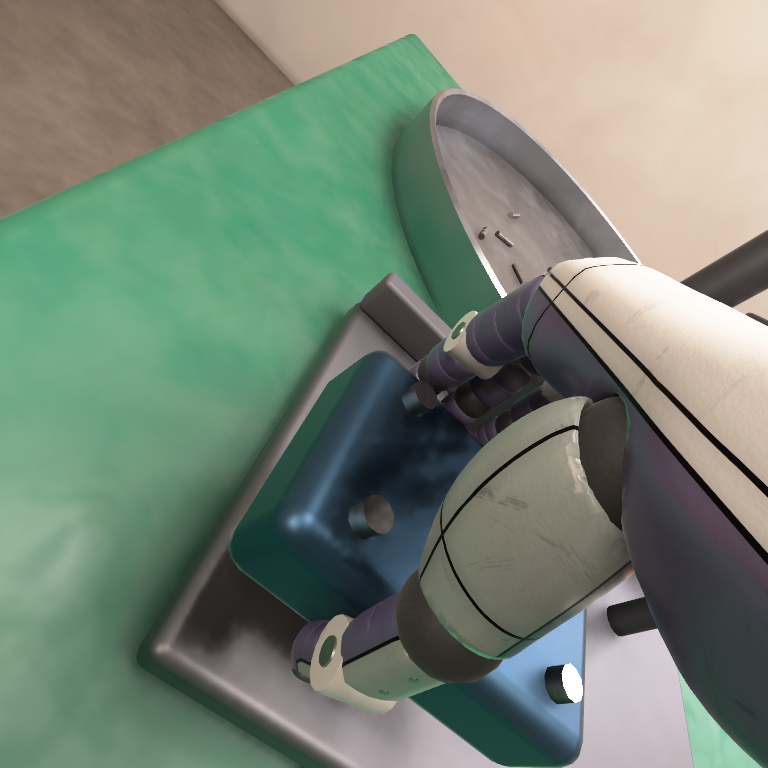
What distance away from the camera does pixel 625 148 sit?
2.010 metres

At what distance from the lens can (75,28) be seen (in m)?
1.449

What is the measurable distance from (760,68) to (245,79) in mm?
1743

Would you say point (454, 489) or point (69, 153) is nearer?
point (454, 489)

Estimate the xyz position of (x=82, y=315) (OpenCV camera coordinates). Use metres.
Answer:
(-0.119, -0.027, 0.213)

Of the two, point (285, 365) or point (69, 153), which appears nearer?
point (285, 365)

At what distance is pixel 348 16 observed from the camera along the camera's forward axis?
6.509ft

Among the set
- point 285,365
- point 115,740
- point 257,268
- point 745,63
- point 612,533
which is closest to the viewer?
point 612,533

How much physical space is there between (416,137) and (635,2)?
181.8 centimetres

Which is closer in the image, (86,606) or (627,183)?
(86,606)

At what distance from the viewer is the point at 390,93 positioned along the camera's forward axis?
59.0cm

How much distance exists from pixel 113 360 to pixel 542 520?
0.189 m

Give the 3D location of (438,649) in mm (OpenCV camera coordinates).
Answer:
(10, 47, 95)

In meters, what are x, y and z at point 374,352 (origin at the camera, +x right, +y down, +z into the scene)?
(-0.003, -0.010, 0.178)

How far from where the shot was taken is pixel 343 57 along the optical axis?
6.789 feet

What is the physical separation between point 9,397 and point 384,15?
2226 millimetres

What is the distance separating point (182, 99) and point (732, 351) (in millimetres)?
1882

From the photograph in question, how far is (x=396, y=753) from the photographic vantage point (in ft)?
0.631

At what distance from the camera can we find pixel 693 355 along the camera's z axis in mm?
72

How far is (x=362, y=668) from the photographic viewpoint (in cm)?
11.0

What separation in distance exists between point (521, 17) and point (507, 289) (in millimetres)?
1808

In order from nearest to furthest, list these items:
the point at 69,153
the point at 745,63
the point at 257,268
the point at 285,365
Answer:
the point at 285,365 → the point at 257,268 → the point at 69,153 → the point at 745,63

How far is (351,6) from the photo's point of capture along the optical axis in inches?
77.28
